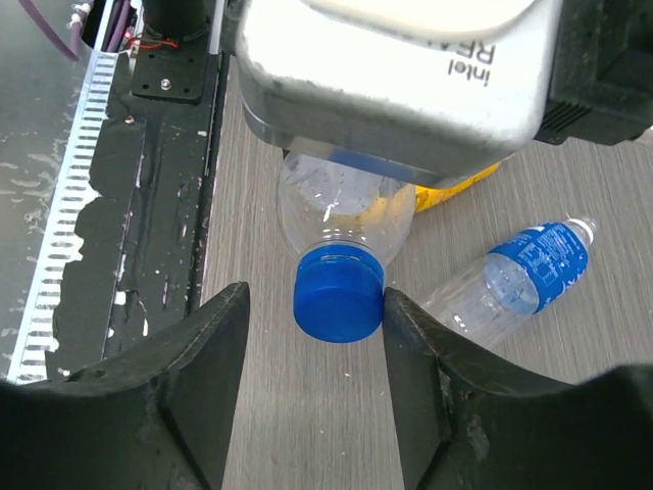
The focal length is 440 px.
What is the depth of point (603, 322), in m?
0.42
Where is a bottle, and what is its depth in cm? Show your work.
Location: (518, 278)
Endpoints: (496, 247), (540, 310)
Size in the image = √((540 - 496)² + (310 - 247)²) = 77 px
Actual size ≈ 6.3 cm
Distance = focal length · actual size / size in the image = 440 · 6.3 / 77 = 36.0 cm
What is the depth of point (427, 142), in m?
0.06
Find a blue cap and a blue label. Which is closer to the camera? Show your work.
Blue cap: at (339, 276), depth ≈ 14.0 cm
Blue label: at (546, 249), depth ≈ 37.7 cm
Depths: 14.0 < 37.7
Closer: blue cap
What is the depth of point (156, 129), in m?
0.43
